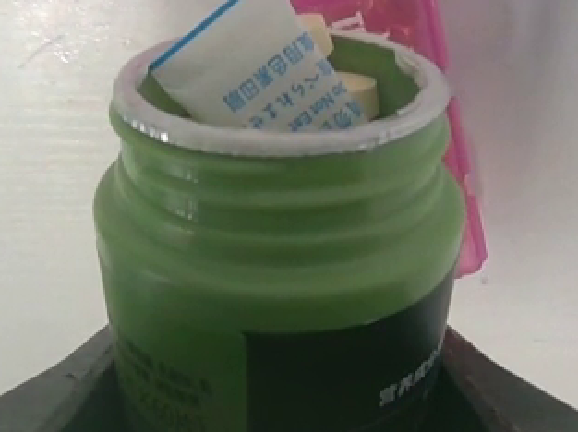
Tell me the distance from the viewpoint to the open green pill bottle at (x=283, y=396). From the lens, the open green pill bottle at (x=283, y=396) is about 8.7 cm away.
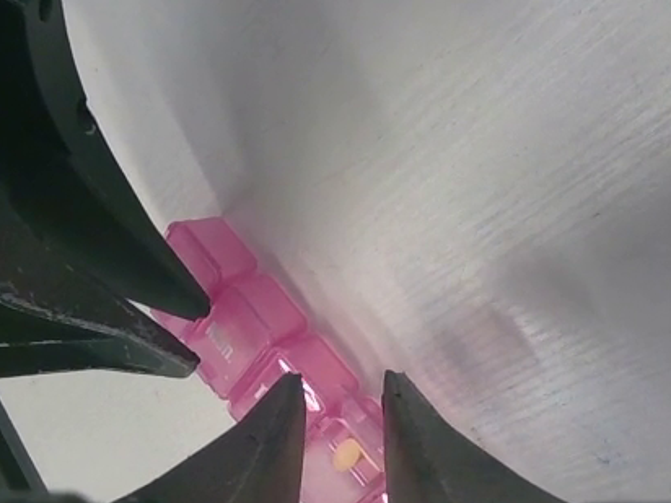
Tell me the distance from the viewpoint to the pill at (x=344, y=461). From the lens, the pill at (x=344, y=461) is about 20.5 cm away.
